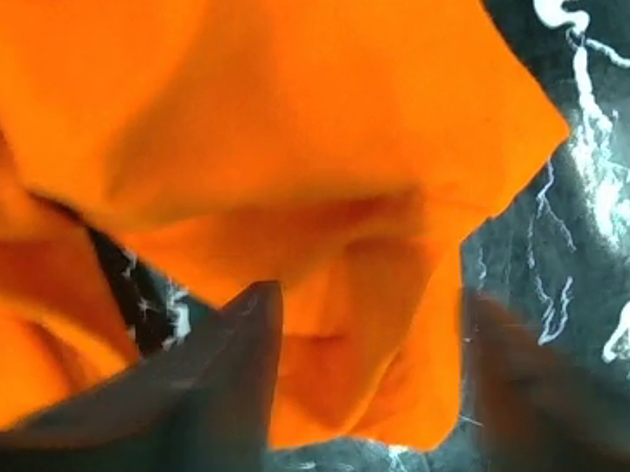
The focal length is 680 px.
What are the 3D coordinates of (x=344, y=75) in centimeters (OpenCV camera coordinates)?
(0.6, -3.1, 13.2)

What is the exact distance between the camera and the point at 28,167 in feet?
0.386

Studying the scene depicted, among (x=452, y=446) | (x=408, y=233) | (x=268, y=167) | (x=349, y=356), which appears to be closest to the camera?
(x=268, y=167)

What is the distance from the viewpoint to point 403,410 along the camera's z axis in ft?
0.586

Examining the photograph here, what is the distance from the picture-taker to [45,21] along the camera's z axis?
117mm

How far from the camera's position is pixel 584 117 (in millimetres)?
191

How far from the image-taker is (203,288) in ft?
0.539

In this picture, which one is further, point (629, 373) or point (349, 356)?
point (629, 373)

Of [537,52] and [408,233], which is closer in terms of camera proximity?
[408,233]

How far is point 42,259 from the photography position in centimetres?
15.5

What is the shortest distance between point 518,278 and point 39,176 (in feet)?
0.439

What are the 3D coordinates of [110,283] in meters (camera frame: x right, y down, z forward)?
(-0.053, 0.012, 0.183)

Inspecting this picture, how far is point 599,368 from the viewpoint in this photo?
8.00 inches

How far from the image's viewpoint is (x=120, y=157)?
0.384 ft

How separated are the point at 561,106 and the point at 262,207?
0.342 ft

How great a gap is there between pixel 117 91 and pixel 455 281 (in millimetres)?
106

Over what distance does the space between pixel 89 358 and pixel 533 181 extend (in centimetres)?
12.7

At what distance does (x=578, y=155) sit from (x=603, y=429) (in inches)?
5.36

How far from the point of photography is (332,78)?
0.131m

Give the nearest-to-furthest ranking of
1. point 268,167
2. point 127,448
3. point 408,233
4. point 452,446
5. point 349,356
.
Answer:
point 127,448 < point 268,167 < point 408,233 < point 349,356 < point 452,446

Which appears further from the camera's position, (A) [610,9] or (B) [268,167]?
(A) [610,9]

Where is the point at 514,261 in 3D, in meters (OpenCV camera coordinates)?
(0.059, 0.007, 0.195)

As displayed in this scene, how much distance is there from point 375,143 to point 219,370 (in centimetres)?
5.9
